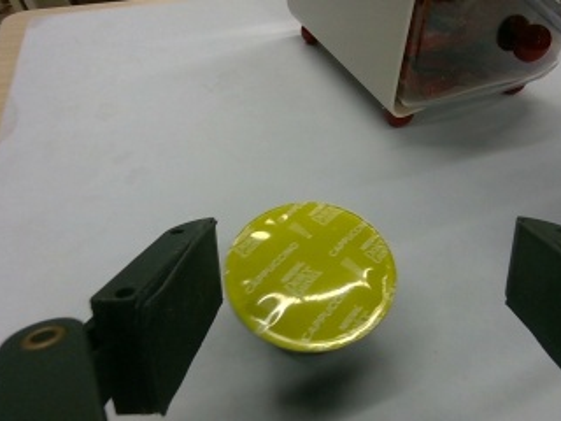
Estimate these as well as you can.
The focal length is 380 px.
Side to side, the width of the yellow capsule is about 4.8 cm.
